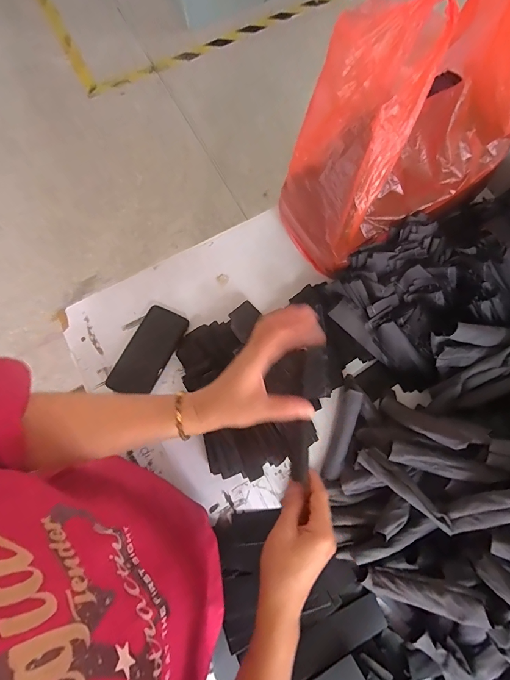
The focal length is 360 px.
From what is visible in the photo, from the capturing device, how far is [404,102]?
40.0 centimetres

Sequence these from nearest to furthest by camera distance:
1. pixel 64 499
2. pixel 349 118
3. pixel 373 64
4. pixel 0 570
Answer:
1. pixel 0 570
2. pixel 64 499
3. pixel 373 64
4. pixel 349 118

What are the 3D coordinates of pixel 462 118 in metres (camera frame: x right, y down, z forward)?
(0.298, -0.320, 0.486)

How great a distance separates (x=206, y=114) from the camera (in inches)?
64.79

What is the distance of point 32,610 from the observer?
0.223m

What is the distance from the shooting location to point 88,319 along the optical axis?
706mm

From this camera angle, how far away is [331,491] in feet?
1.881

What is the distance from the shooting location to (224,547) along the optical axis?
58.1 cm

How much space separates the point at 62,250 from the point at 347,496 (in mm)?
1628

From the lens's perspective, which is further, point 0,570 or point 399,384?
point 399,384

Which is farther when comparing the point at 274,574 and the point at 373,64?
the point at 373,64

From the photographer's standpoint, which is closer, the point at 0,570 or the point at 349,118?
the point at 0,570

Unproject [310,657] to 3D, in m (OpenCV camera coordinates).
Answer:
(0.077, 0.427, 0.501)

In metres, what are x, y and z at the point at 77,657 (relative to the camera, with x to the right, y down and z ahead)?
(-0.102, 0.184, 0.229)

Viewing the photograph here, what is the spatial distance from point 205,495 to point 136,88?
1.948 m

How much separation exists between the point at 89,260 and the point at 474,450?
5.284 feet

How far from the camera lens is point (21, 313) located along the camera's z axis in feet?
5.186

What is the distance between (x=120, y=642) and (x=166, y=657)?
73 millimetres

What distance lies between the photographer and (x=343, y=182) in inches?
21.12

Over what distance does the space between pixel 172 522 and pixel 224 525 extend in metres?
0.172

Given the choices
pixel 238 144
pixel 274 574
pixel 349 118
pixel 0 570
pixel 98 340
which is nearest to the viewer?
pixel 0 570

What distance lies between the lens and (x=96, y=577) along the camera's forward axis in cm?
27.2

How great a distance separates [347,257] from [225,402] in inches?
13.06
